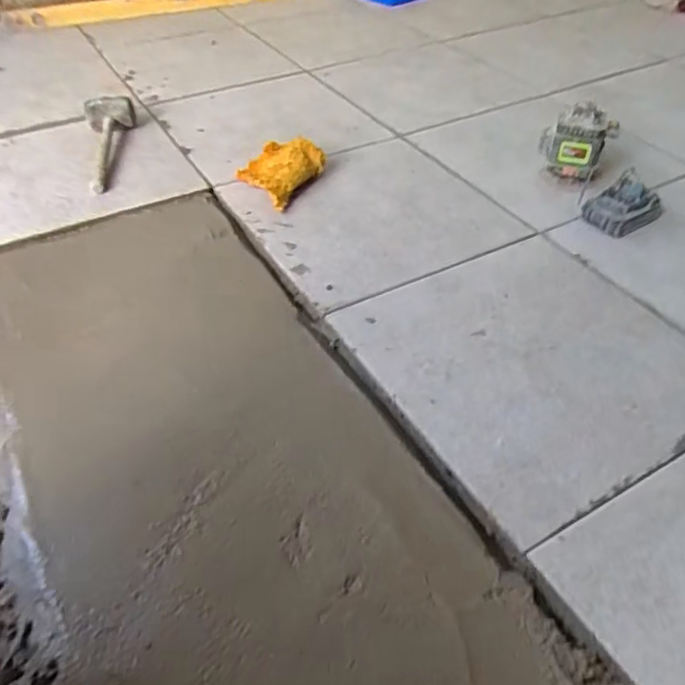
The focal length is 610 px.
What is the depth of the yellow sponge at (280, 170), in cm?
106.5
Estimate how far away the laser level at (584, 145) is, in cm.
105.9
